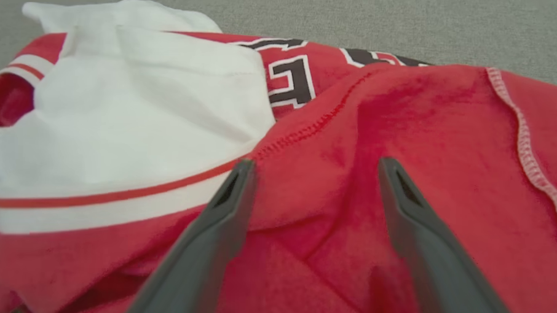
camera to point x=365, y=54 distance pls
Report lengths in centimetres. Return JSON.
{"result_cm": 14.8}
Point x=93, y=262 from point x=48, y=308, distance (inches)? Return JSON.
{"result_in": 0.9}
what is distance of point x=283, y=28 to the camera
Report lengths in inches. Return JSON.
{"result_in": 8.7}
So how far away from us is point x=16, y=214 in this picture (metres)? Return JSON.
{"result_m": 0.117}
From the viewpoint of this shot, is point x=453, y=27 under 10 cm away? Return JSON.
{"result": false}
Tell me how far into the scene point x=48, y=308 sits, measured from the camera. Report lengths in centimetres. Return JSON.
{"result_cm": 11.2}
